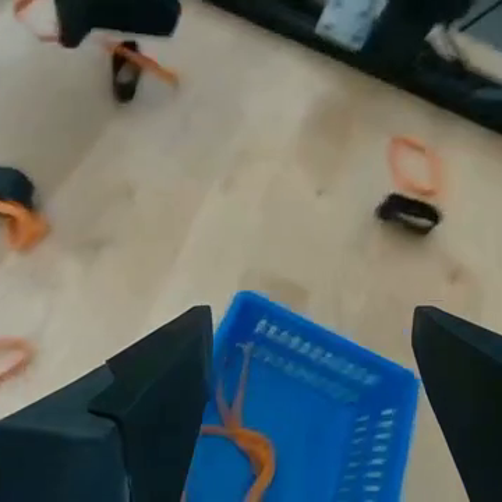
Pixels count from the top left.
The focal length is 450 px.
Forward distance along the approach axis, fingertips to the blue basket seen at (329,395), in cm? 13.9
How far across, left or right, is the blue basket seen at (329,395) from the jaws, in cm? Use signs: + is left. -2.5
